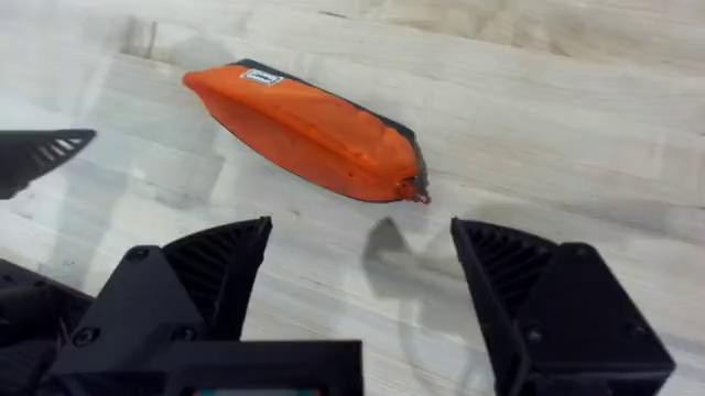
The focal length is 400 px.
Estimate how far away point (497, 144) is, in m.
0.380
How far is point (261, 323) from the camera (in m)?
0.427
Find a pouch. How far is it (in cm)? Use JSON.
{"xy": [310, 131], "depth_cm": 32.9}
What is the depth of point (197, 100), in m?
0.455
